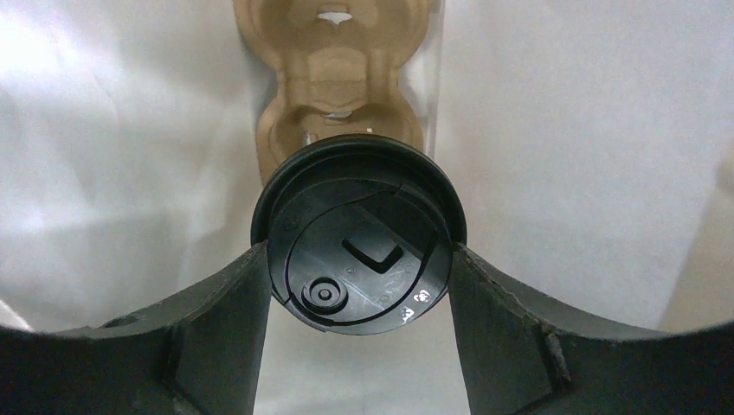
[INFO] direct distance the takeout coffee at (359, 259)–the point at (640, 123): 8.2 inches
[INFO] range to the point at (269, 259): 5.3 inches
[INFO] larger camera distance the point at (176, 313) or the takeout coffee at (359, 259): the takeout coffee at (359, 259)
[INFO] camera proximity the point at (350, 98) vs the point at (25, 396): the point at (25, 396)
